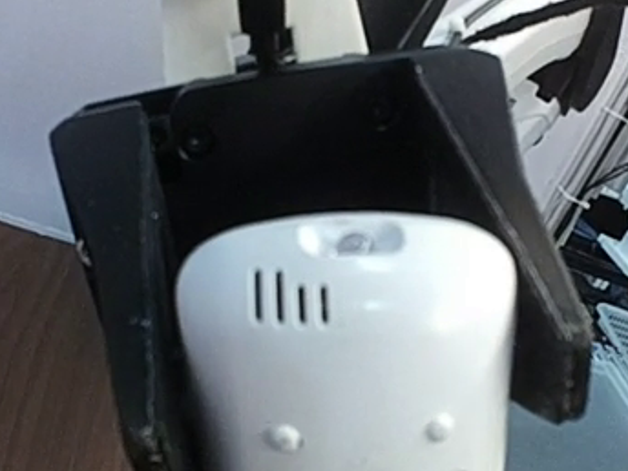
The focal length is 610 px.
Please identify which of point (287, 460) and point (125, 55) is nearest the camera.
point (287, 460)
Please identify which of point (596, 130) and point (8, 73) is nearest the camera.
point (8, 73)
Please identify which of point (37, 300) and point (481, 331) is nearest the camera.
point (481, 331)
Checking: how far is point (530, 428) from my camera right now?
approximately 63.9 cm
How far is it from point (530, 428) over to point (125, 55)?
approximately 59.4 cm
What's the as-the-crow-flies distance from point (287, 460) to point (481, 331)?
approximately 2.8 cm
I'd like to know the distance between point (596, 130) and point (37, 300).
approximately 64.1 cm
